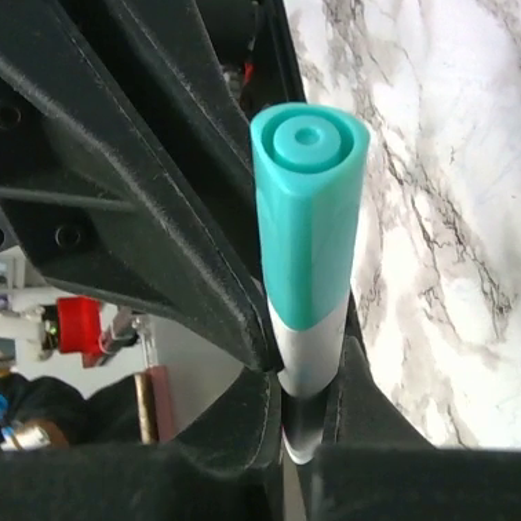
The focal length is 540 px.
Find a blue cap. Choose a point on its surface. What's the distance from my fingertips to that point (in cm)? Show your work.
Where the fingertips would meet: pixel (315, 347), depth: about 14.9 cm
Blue cap: pixel (310, 148), depth: about 6.7 cm
Ahead = object depth - fingertip depth = 6.7 - 14.9 = -8.2 cm
Right of the fingertips: about 0.3 cm
Down from the fingertips: about -3.5 cm
Total distance = sqrt(ahead^2 + right^2 + down^2) = sqrt((-8.2)^2 + 0.3^2 + (-3.5)^2) = 8.9 cm
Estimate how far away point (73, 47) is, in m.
0.093
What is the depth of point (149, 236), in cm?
9.7
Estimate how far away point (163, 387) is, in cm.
71.0
